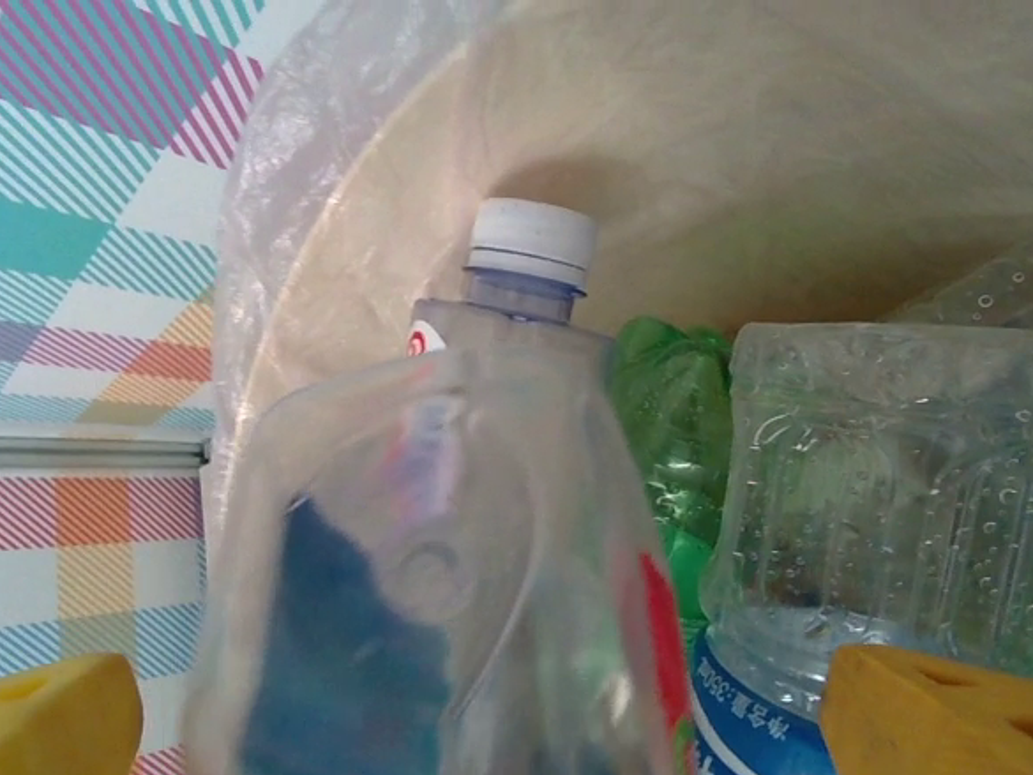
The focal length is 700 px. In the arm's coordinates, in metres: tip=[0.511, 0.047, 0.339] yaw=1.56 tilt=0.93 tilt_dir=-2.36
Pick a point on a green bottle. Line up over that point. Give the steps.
Green bottle: pixel (670, 378)
Where the gripper would land: (728, 623)
Offset right in the image: about -0.019 m
Offset up in the image: about 0.059 m
Image right, in the arm's axes = (cos(yaw), sin(yaw)) = (cos(1.56), sin(1.56)) = (0.011, 1.000)
Image up, in the arm's axes = (-sin(yaw), cos(yaw)) = (-1.000, 0.011)
Move = offset right * image right + offset up * image up = -0.019 * (0.011, 1.000) + 0.059 * (-1.000, 0.011) = (-0.059, -0.018) m
Goal = tip + move = (0.511, 0.047) + (-0.059, -0.018) = (0.452, 0.029) m
Length of the move = sqrt((-0.059)^2 + (-0.018)^2) = 0.062 m
Already lined up (within 0.02 m)? 0.062 >= 0.02, so no
